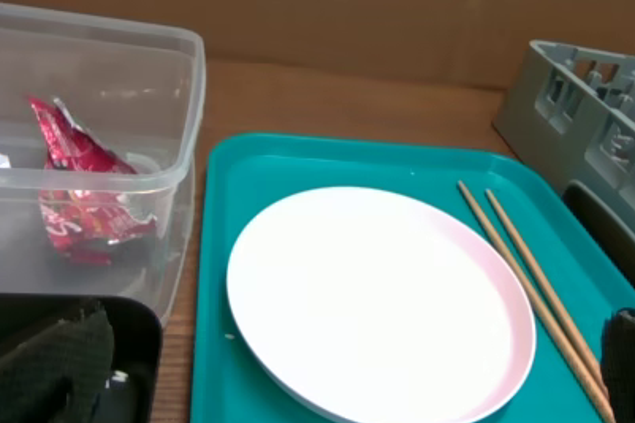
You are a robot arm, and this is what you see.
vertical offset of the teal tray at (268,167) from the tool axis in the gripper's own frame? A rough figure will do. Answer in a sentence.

In the gripper's frame, the vertical correction needed to align with the teal tray at (268,167) is 5 in down.

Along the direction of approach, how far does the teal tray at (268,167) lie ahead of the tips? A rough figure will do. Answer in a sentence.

The approach depth from the fingertips to the teal tray is about 12 in.

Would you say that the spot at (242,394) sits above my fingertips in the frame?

No.

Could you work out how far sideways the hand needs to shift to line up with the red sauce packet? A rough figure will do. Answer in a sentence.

To be in line with the red sauce packet, the fingertips should slide 5 in left.

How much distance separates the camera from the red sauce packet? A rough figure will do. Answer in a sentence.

The camera sees the red sauce packet at a depth of 9 in.

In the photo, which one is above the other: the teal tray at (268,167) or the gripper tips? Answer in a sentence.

The teal tray at (268,167) appears above the gripper tips in the photo.

